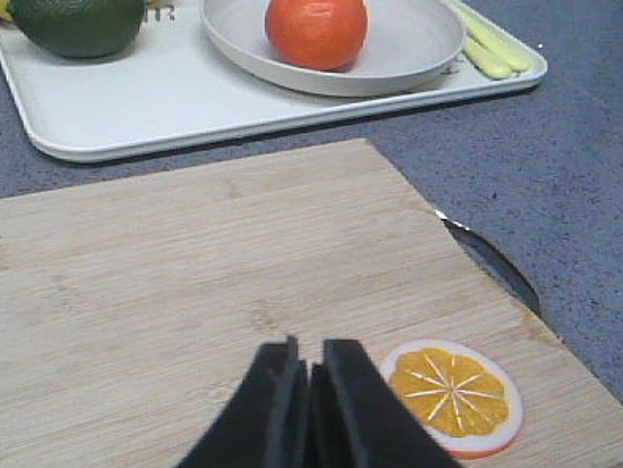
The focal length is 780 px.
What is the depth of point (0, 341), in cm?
31.6
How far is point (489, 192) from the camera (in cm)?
46.0
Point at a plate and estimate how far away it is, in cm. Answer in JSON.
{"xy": [414, 34], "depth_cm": 62.9}
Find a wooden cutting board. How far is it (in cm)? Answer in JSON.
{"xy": [16, 362], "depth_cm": 30.8}
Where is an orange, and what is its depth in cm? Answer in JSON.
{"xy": [316, 16], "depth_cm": 51.8}
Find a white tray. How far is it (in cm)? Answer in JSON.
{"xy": [171, 95], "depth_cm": 51.4}
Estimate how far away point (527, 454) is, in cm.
29.7
